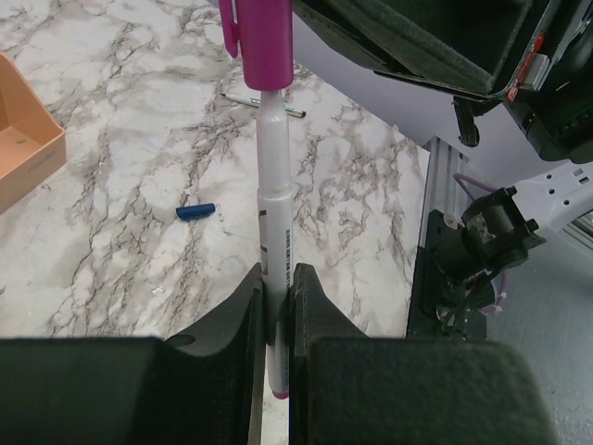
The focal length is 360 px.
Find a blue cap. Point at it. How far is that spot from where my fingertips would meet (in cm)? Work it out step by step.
Where the fingertips would meet: pixel (282, 272), depth ≈ 14.9 cm
Blue cap: pixel (195, 212), depth ≈ 38.9 cm
Ahead = object depth - fingertip depth = 38.9 - 14.9 = 24.0 cm
Right of the fingertips ≈ -10.5 cm
Down from the fingertips ≈ -3.4 cm
Distance = sqrt(ahead^2 + right^2 + down^2) = sqrt(24.0^2 + (-10.5)^2 + (-3.4)^2) = 26.4 cm
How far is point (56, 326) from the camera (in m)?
0.288
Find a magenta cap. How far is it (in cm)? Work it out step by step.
Pixel: (262, 27)
Edge pixels: (225, 46), (292, 44)
Size in pixels = sqrt((292 - 225)^2 + (46 - 44)^2) = 67 px
Real size ≈ 1.4 cm
Depth = focal length * real size / size in pixels = 360 * 1.4 / 67 = 7.5 cm
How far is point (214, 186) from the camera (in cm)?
42.9
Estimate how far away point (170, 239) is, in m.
0.369
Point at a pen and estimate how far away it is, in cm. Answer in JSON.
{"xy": [247, 101], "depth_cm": 53.4}
